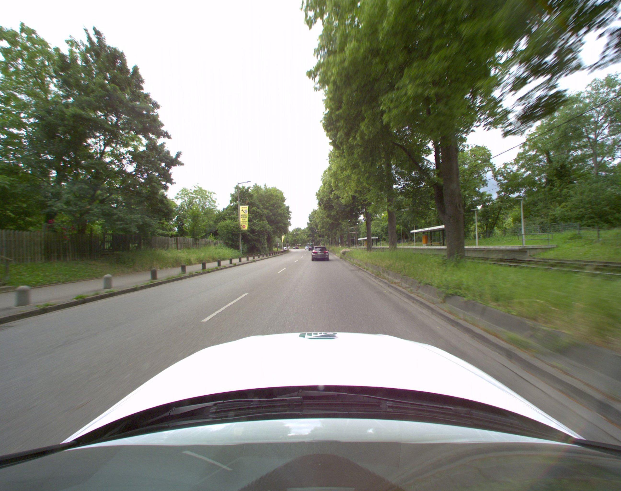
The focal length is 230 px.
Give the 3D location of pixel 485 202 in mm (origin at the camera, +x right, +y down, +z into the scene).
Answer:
(27483, -6593, 37307)

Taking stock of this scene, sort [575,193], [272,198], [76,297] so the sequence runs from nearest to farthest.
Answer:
[76,297] → [575,193] → [272,198]

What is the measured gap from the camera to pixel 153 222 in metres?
14.9

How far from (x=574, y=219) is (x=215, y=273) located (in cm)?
3279

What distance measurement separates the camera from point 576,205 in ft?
76.2

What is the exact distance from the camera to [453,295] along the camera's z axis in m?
5.17

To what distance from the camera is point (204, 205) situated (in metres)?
39.9

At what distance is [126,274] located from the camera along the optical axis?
13.8 metres

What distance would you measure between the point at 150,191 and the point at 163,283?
6717 millimetres

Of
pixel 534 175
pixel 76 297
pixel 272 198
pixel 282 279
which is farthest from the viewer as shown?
pixel 272 198

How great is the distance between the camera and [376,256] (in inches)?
530

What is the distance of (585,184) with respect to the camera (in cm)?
2277

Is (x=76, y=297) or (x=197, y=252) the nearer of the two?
(x=76, y=297)

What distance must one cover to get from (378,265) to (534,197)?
30951 mm

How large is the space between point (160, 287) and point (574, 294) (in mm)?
12440

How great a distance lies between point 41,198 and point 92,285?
9.77 metres

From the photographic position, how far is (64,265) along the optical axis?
458 inches

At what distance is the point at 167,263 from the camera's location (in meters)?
17.8

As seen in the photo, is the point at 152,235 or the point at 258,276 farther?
the point at 152,235

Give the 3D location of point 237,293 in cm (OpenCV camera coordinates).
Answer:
(-258, 161, 775)

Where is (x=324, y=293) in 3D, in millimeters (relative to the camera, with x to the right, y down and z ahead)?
(306, 1558, 7405)

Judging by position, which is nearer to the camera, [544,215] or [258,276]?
[258,276]

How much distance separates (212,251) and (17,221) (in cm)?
1360
